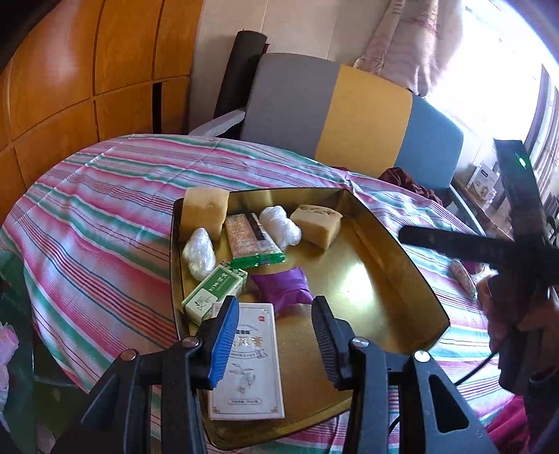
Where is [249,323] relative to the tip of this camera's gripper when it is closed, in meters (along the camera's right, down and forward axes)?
(-0.020, 0.029, 0.031)

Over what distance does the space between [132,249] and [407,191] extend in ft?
2.225

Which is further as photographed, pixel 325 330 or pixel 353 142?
pixel 353 142

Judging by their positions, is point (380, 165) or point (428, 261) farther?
point (380, 165)

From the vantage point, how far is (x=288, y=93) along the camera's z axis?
2.660 ft

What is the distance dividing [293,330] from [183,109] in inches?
55.48

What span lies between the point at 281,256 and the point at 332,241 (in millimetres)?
114

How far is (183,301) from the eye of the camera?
7.15 inches

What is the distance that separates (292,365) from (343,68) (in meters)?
1.100

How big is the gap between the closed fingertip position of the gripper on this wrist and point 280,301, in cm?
8.3

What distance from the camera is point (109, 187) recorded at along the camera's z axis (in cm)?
33.4

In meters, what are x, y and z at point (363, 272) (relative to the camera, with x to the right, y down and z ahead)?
(0.126, 0.041, 0.288)

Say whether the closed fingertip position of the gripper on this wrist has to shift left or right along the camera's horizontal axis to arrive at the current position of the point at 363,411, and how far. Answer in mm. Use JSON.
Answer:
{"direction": "right", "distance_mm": 25}

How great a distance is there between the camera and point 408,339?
0.721 ft

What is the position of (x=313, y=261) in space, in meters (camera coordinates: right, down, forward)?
(0.053, 0.024, 0.288)

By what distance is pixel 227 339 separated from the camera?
3.58 inches

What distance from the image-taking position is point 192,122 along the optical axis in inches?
47.66

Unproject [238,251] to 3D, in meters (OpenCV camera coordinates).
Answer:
(-0.039, 0.008, 0.230)

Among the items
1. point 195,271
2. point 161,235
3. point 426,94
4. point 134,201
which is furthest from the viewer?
point 426,94

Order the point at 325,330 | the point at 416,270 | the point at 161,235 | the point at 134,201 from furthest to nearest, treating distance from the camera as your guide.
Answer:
the point at 134,201
the point at 161,235
the point at 416,270
the point at 325,330

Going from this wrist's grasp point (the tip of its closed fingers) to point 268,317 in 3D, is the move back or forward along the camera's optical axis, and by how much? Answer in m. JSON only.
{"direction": "forward", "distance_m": 0.038}

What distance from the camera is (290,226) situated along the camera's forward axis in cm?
27.1

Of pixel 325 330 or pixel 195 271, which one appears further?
pixel 195 271

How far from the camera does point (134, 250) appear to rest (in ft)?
0.818

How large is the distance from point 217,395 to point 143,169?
18.26 inches

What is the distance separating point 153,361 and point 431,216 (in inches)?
25.16

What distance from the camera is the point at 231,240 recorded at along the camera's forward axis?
24.8cm
